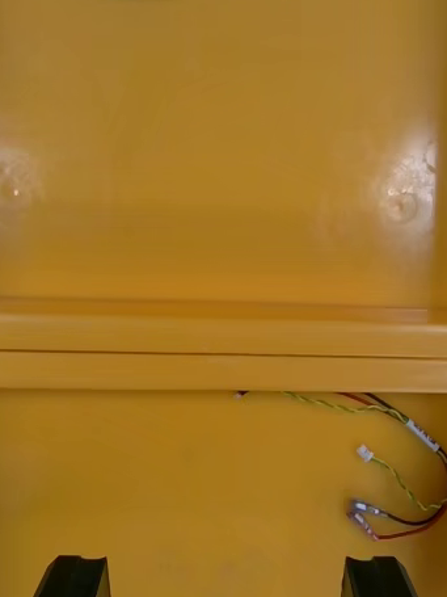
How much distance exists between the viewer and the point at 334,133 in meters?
0.284

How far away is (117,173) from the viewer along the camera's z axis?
27.5 cm

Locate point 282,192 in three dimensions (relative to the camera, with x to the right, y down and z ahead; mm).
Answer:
(32, -57, 282)

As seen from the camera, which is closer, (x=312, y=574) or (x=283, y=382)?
(x=283, y=382)

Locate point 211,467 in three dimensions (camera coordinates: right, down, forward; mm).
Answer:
(-7, 94, 284)

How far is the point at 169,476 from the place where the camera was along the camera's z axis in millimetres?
283

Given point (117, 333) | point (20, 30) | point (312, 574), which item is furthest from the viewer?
point (312, 574)

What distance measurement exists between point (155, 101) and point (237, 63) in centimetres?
4.8

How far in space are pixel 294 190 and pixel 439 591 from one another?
24.9cm

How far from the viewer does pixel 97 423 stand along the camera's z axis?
0.916 ft

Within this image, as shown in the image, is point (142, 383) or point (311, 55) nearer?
point (142, 383)

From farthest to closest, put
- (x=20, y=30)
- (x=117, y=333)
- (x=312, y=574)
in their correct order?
(x=312, y=574)
(x=20, y=30)
(x=117, y=333)

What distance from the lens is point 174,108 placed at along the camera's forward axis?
276mm

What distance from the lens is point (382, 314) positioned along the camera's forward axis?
0.260 meters

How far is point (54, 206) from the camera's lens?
0.898 ft

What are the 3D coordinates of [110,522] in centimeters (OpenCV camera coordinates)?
(-6.2, 12.4, 28.1)

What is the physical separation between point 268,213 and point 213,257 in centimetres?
3.8

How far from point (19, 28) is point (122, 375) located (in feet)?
0.621

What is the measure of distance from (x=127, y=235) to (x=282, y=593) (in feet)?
0.724

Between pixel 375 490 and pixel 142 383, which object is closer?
pixel 142 383

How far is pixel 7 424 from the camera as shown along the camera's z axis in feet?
0.905

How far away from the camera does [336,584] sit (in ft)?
0.955

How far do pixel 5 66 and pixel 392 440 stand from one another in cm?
28.9
